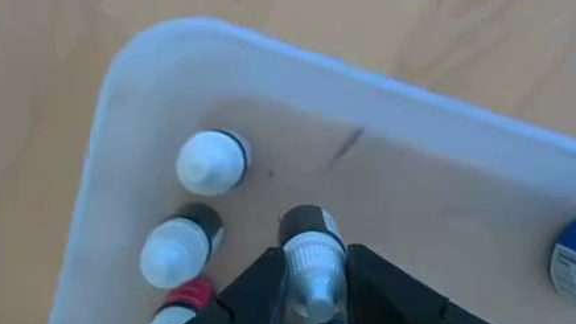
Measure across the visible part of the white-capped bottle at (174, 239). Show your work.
Actual span ≈ 1.7 cm
Edge pixels: (159, 224), (202, 267)
Apparent span = √((202 − 159)² + (267 − 224)²) = 61 px
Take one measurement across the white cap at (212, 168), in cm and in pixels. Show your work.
Actual span ≈ 1.7 cm
Edge pixels: (212, 131), (212, 195)
Apparent span = 195 − 131 = 64 px
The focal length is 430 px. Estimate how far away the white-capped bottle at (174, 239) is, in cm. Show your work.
Depth = focal length × actual span ÷ apparent span = 430 × 1.7 ÷ 61 = 12.0 cm
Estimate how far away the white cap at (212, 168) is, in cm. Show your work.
Depth = focal length × actual span ÷ apparent span = 430 × 1.7 ÷ 64 = 11.4 cm
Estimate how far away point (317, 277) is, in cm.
9.6
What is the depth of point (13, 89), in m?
0.149
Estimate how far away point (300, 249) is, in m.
0.103
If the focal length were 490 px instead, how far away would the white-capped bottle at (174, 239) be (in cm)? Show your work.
Depth = focal length × actual span ÷ apparent span = 490 × 1.7 ÷ 61 = 13.7 cm
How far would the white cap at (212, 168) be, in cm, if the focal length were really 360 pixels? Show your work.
Depth = focal length × actual span ÷ apparent span = 360 × 1.7 ÷ 64 = 9.6 cm
